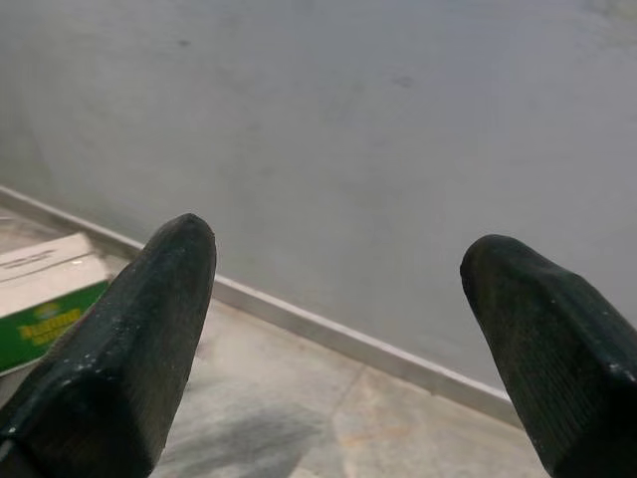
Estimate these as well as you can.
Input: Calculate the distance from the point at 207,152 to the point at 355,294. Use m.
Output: 0.462 m
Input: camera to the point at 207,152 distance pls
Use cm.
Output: 88.6 cm
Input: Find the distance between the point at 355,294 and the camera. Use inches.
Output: 37.0 in
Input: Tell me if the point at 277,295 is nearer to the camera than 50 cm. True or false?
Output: false
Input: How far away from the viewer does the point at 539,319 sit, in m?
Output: 0.070 m
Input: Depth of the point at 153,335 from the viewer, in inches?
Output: 2.6 in
